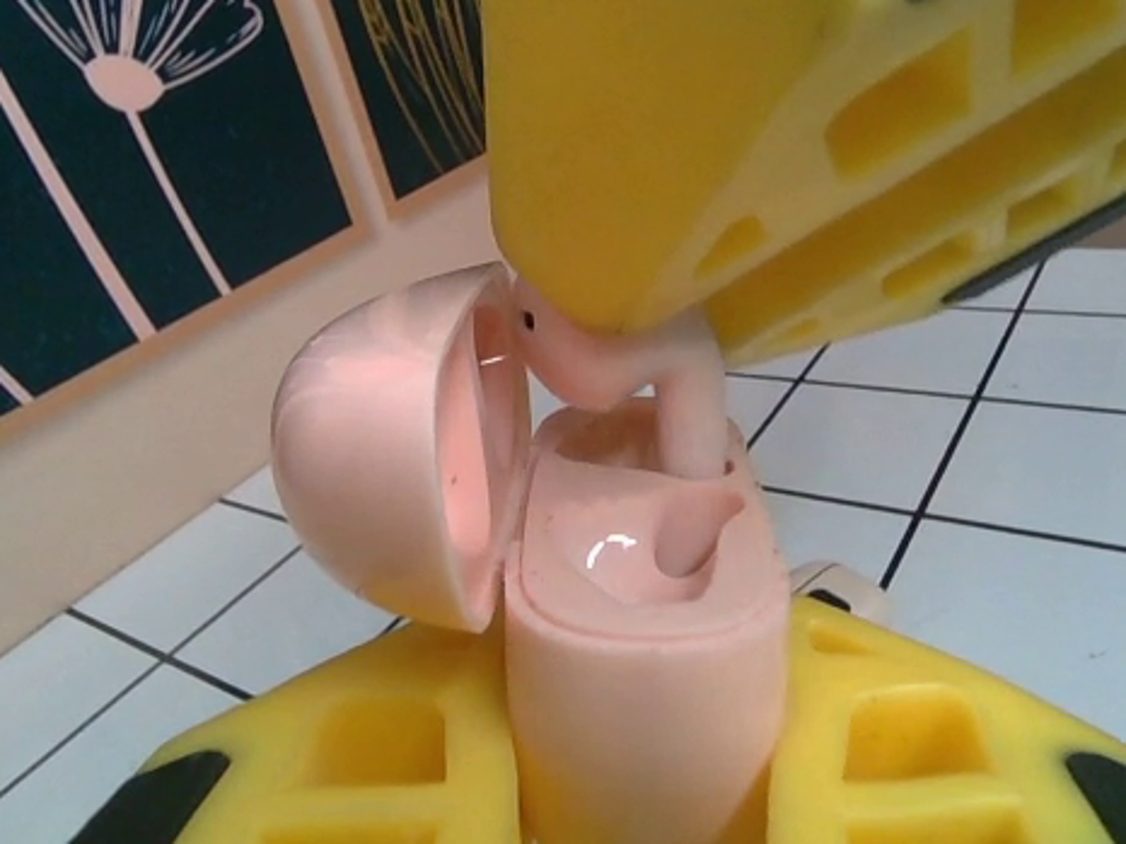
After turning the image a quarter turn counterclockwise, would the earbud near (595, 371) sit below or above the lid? above
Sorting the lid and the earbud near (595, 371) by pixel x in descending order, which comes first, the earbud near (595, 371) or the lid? the earbud
